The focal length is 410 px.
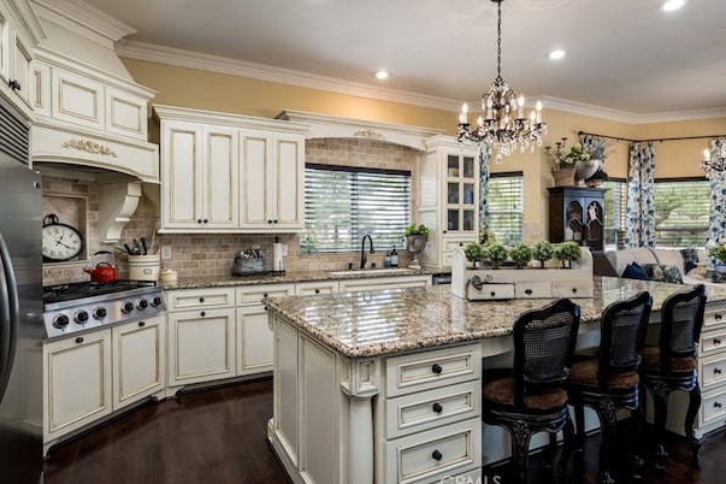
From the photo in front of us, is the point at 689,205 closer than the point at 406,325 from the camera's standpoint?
No

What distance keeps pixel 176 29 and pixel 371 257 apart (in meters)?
3.03

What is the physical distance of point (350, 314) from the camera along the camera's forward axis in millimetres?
2080

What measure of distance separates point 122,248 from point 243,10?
7.37 feet

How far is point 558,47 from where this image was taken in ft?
12.9

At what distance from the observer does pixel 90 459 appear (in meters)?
2.47

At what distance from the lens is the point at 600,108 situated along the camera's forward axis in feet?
19.7

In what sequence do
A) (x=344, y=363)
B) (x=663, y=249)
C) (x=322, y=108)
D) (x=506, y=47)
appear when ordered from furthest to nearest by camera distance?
(x=663, y=249) → (x=322, y=108) → (x=506, y=47) → (x=344, y=363)

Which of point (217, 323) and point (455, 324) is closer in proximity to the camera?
point (455, 324)

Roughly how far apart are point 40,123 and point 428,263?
3.92m

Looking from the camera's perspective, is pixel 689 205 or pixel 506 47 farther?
pixel 689 205

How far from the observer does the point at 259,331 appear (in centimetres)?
369

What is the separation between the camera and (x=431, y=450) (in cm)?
171

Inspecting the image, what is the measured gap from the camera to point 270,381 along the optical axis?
3747 millimetres

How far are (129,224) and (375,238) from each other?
2.64m

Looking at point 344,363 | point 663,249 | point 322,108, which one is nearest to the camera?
point 344,363

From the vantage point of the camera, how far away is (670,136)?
639cm

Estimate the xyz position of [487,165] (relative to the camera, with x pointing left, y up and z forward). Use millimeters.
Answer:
(-1638, 1010, 5431)

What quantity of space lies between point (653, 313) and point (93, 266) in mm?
4045

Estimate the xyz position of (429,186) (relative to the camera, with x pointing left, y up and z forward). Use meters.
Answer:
(-0.81, 0.69, 5.06)

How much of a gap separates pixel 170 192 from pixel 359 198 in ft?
7.04

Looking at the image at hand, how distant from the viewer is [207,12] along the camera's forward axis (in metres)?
3.16

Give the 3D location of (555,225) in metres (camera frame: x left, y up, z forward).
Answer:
(-2.60, 0.22, 5.56)
